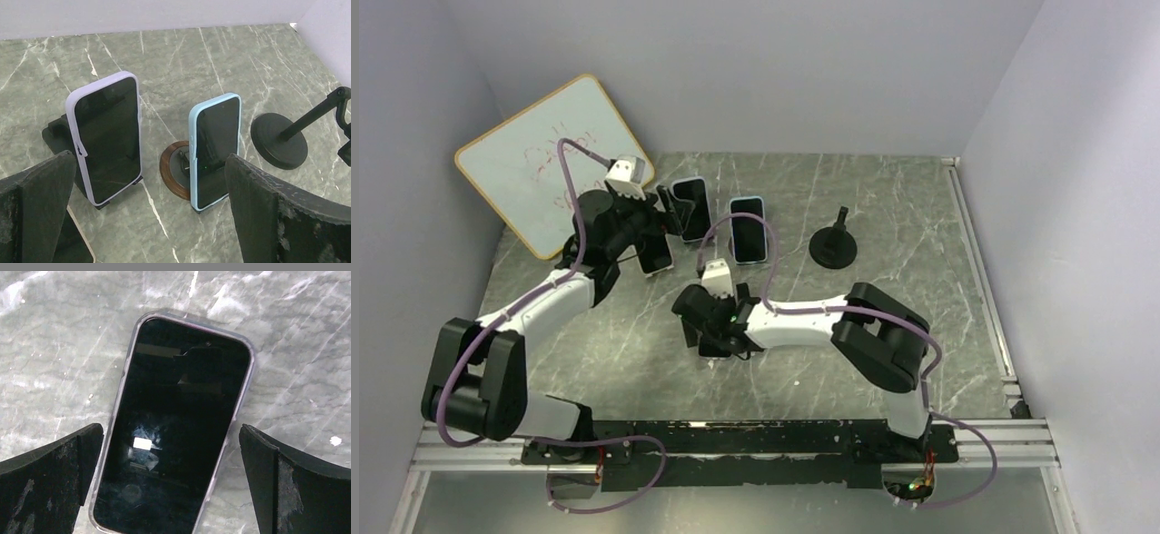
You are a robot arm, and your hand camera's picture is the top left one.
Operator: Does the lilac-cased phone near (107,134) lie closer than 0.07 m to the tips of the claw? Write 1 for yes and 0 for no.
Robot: 0
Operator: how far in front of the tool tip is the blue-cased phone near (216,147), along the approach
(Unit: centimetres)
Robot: ~10 cm
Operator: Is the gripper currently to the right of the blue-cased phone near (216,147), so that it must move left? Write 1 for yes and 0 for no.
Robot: 0
